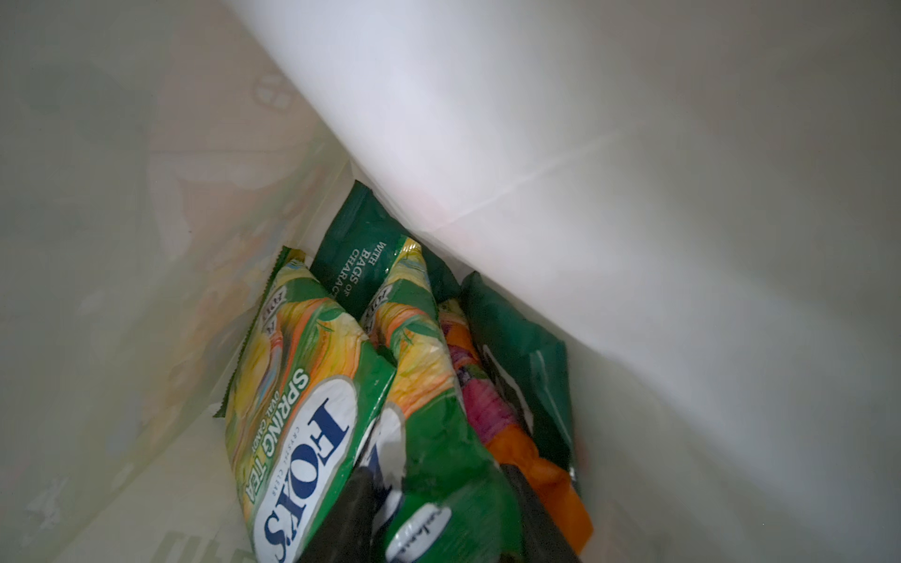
What vertical offset, in the gripper frame, lies between the dark green crisp packet near (360, 254) and the gripper's approach axis? (Unit: inches) Up 0.7 inches
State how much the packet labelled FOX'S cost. Can't tell from the photo
The gripper must shift which way to line up with the dark green crisp packet near (360, 254), left or right? Left
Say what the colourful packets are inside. The packets are inside a pale, whitish bag.
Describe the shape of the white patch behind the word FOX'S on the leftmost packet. A rounded oval
